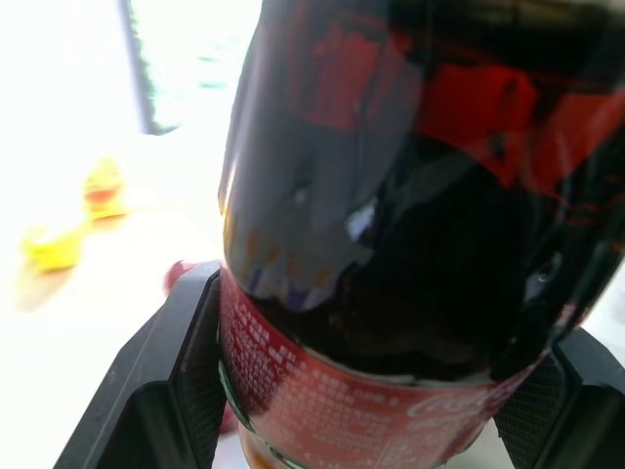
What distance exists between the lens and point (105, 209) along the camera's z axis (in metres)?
0.441

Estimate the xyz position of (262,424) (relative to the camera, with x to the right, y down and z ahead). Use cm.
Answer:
(-0.8, 3.1, 6.4)

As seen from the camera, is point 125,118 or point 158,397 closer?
point 158,397

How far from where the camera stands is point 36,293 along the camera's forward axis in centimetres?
36.0

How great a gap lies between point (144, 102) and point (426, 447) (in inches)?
36.21

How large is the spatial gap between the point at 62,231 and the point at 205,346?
376 mm

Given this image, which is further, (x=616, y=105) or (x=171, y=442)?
(x=171, y=442)

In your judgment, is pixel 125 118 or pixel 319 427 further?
pixel 125 118

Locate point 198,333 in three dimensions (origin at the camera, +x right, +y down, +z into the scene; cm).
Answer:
(-2.0, 1.7, 6.6)

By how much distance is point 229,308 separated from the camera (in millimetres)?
62

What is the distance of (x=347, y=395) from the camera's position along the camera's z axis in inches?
2.12

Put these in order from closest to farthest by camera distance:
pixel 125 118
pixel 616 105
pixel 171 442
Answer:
pixel 616 105
pixel 171 442
pixel 125 118

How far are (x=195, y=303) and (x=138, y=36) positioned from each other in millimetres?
887

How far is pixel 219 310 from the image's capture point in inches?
2.91

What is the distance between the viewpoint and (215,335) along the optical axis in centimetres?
7.2

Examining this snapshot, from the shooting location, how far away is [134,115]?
0.787 meters

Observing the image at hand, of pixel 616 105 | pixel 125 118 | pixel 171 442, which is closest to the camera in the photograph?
pixel 616 105

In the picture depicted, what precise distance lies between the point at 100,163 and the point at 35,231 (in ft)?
0.384

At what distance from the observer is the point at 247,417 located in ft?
0.217

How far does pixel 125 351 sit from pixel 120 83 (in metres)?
0.818

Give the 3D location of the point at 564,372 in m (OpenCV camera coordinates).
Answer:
(0.041, 0.022, 0.062)

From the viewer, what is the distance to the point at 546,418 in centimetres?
6.4
